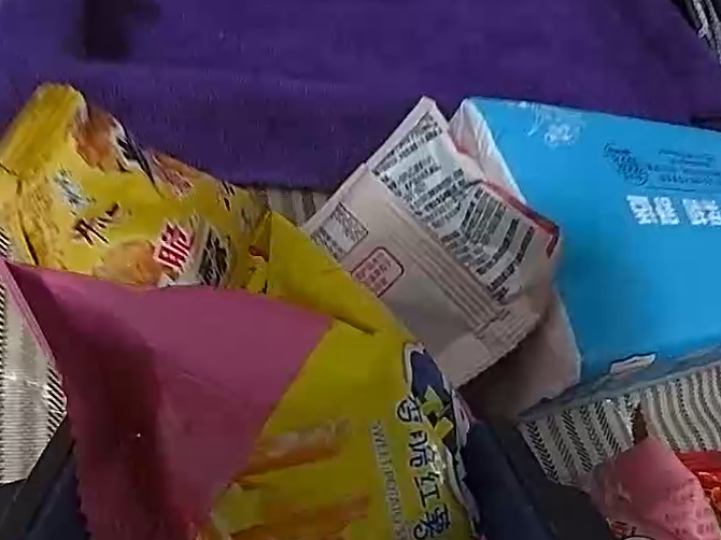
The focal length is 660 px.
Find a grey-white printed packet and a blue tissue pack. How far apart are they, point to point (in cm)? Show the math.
Grey-white printed packet: pixel (439, 226), depth ~ 16.5 cm
Blue tissue pack: pixel (644, 237), depth ~ 16.8 cm
Difference across the image ~ 6.2 cm
Depth difference = 16.8 - 16.5 = 0.3 cm
Straight-line distance = sqrt(difference across the image**2 + depth difference**2) = sqrt(6.2**2 + 0.3**2) = 6.2 cm
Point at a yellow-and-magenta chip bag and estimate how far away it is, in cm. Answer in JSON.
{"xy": [299, 473], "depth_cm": 9.4}
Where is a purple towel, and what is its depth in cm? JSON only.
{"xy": [331, 0], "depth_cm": 27.1}
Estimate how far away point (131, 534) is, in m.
0.099
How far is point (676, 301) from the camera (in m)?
0.162
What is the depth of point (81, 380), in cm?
9.9
